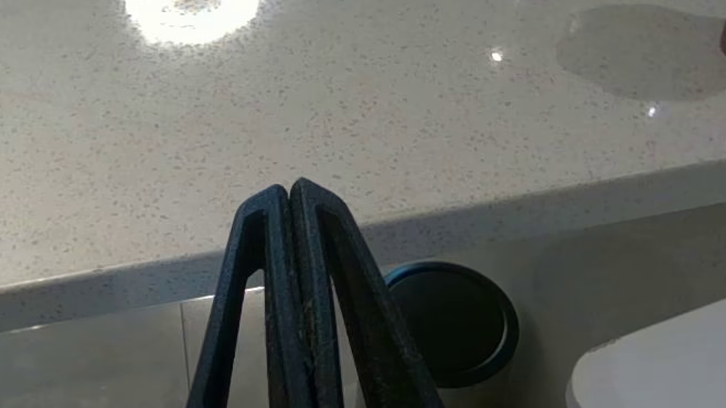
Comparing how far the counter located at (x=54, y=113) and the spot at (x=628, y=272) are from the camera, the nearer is the counter located at (x=54, y=113).
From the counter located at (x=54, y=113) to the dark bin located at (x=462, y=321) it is 68.4cm.
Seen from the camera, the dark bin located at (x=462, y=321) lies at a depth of 100.1cm.
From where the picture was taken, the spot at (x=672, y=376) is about 44.8cm away.
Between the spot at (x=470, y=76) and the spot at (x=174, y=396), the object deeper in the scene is the spot at (x=174, y=396).
